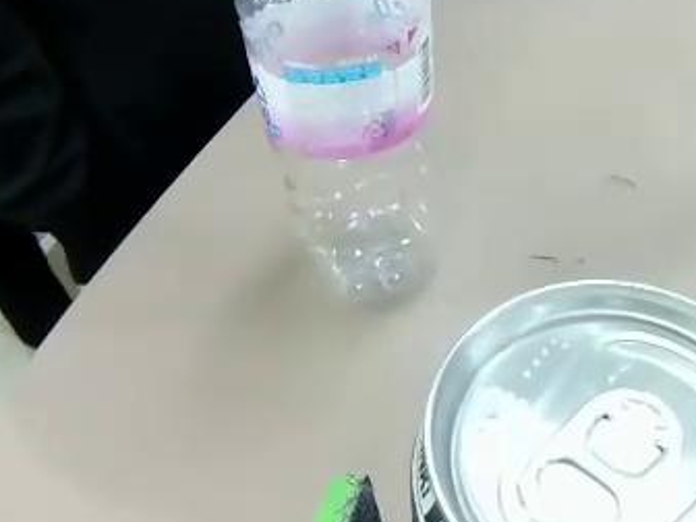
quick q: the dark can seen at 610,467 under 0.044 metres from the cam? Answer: No
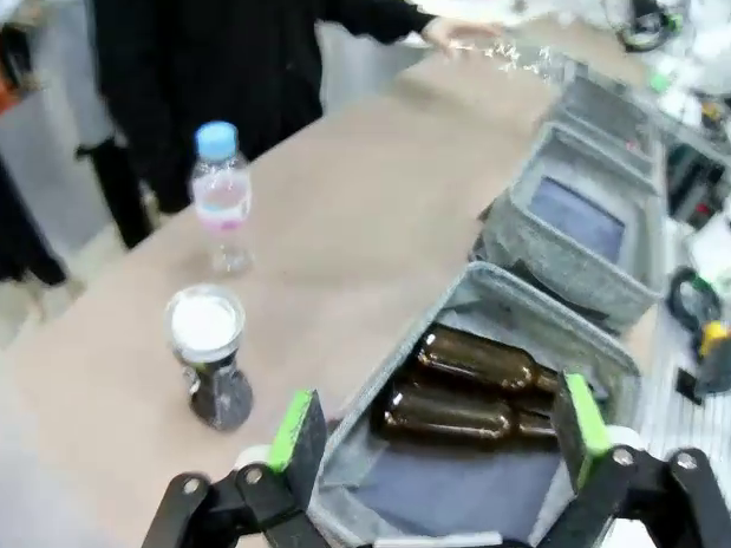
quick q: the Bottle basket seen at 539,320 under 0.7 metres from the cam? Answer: Yes
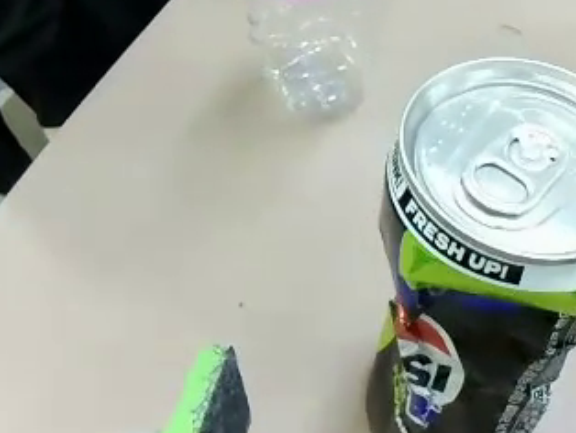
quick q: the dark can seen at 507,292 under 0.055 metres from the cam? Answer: No
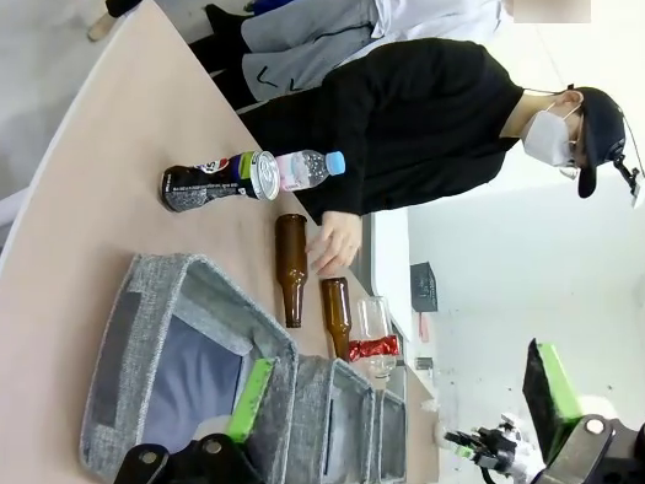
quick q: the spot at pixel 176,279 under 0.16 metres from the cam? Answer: No
